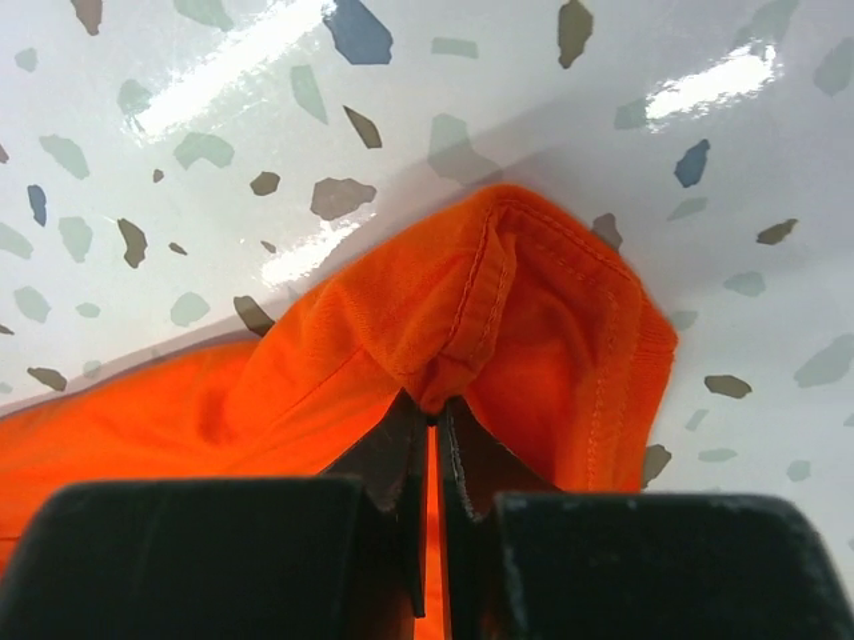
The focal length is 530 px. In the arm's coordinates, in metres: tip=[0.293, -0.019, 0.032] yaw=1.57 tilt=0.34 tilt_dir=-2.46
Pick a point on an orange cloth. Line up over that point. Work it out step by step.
Orange cloth: pixel (497, 303)
Where the gripper would land: (451, 339)
Error right in the image ≈ 0.016 m
Error up in the image ≈ 0.027 m
Image right, in the arm's axes = (cos(yaw), sin(yaw)) = (cos(1.57), sin(1.57)) = (0.001, 1.000)
Image up, in the arm's axes = (-sin(yaw), cos(yaw)) = (-1.000, 0.001)
Move = error right · image right + error up · image up = 0.016 · (0.001, 1.000) + 0.027 · (-1.000, 0.001) = (-0.027, 0.016) m
Target = tip + move = (0.293, -0.019) + (-0.027, 0.016) = (0.266, -0.003) m
Length of the move = √((-0.027)² + 0.016²) = 0.031 m
Already lined up (within 0.02 m)? 0.031 ≥ 0.02, so no
